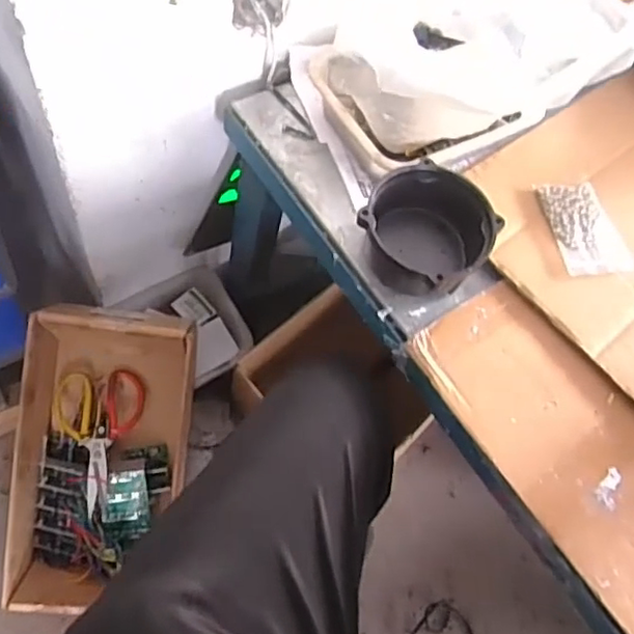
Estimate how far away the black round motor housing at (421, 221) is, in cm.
64.8
